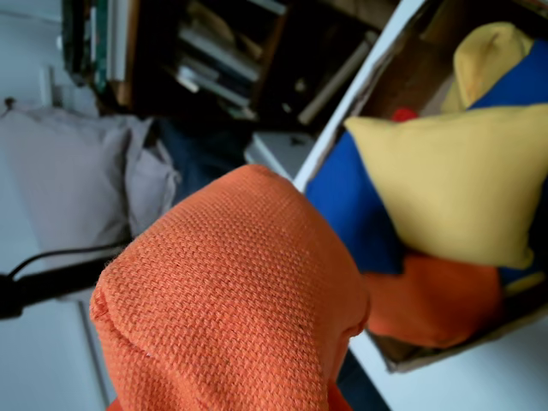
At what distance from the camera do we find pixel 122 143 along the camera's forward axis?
1.03 m

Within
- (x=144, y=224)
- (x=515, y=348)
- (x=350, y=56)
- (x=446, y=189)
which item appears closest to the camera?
(x=446, y=189)

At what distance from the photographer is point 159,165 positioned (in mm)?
1044

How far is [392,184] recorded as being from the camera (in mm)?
166

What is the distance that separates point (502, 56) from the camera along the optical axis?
5.71 inches

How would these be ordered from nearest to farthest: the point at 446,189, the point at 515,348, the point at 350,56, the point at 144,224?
the point at 446,189
the point at 515,348
the point at 350,56
the point at 144,224

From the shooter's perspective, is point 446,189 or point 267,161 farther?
point 267,161

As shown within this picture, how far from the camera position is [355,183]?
18.0cm

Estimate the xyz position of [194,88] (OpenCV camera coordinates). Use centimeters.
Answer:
(-20.9, -32.7, 80.5)

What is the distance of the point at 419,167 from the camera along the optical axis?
154mm

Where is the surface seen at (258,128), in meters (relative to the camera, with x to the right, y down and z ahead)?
(-0.048, -0.277, 1.016)

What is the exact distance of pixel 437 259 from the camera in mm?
176

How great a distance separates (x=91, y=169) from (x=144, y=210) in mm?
213

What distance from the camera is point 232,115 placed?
940 mm

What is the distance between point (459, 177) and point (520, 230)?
38mm

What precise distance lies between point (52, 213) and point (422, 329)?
1.14 m

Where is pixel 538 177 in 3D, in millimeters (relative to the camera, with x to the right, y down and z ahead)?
(112, -14, 124)

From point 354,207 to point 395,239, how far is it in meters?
0.03

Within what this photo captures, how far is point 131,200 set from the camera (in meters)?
1.07

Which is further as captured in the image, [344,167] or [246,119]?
[246,119]

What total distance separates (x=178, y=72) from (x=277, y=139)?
1.251ft

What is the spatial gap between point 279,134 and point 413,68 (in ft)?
2.87
